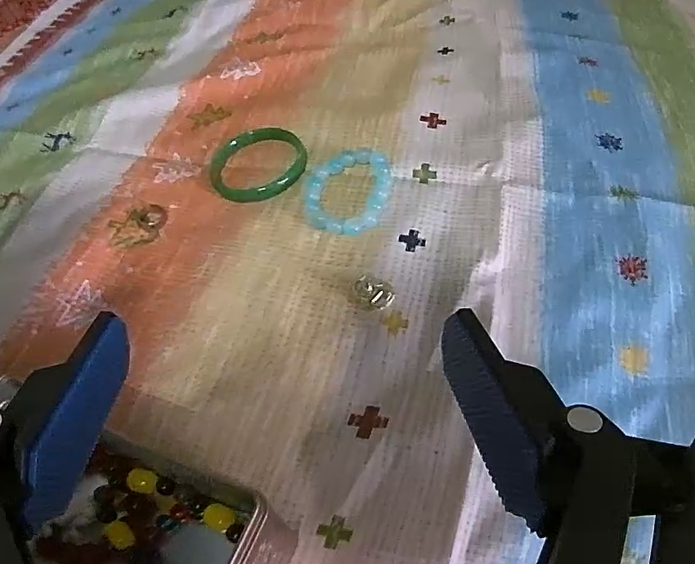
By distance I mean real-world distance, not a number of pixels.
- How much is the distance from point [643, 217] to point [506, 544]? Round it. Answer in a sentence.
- The Euclidean distance from point [643, 217] to point [506, 544] measures 9 in.
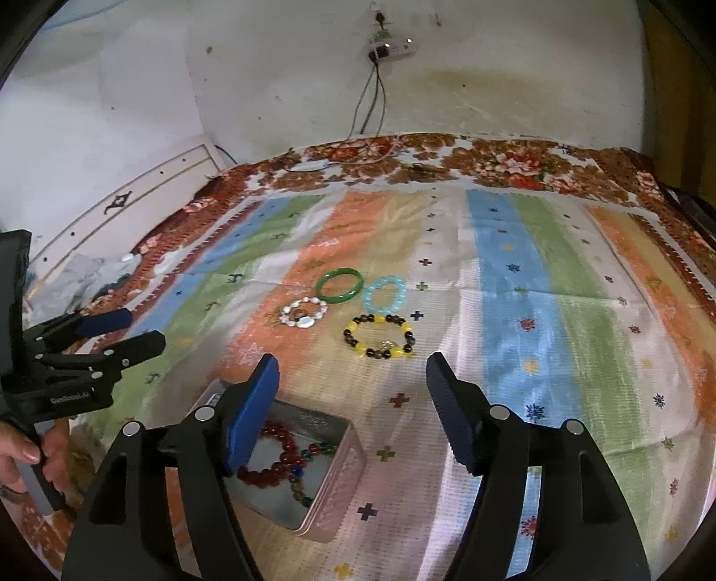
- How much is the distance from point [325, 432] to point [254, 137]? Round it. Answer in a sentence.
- The Euclidean distance from point [325, 432] to point [254, 137] measures 52 in.
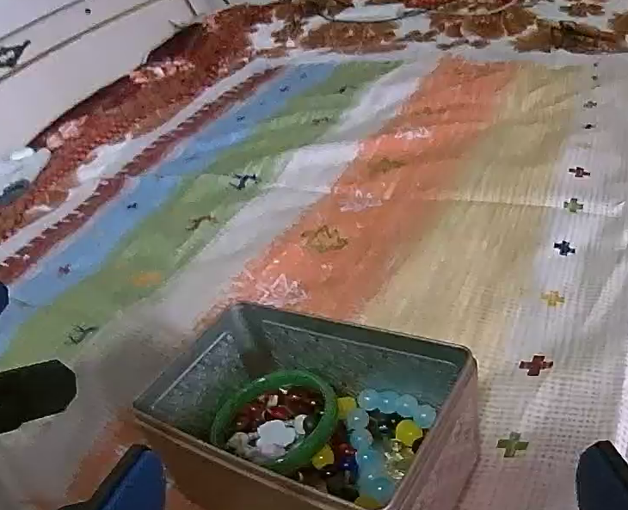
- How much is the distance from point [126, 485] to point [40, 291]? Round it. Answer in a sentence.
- The Euclidean distance from point [126, 485] to point [40, 291] measures 19 in.
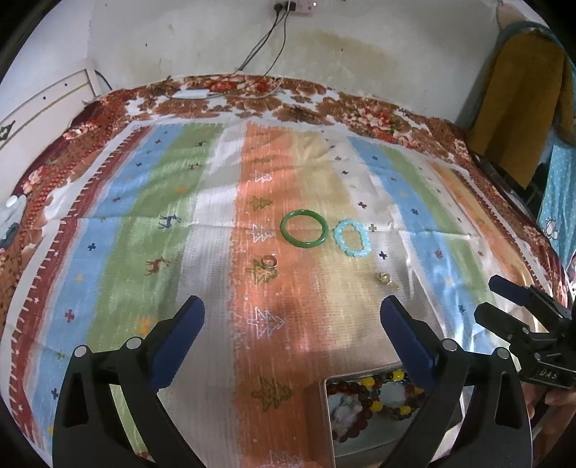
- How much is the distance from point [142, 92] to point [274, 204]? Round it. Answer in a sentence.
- The Euclidean distance from point [142, 92] to point [274, 204] measures 33 in.
